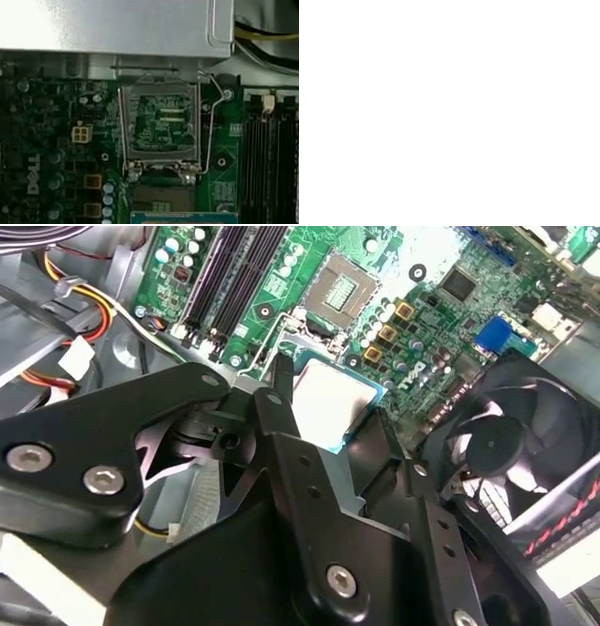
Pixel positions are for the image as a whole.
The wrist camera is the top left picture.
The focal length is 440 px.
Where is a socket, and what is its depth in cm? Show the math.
Position in the image: (159, 125)
Edges: (159, 82), (159, 162)
Apparent size = 162 - 82 = 80 px
True size ≈ 5.1 cm
Distance = focal length × true size / apparent size = 440 × 5.1 / 80 = 28.1 cm
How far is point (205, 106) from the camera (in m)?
0.275
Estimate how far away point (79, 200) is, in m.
0.282
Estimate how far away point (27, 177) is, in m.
0.286
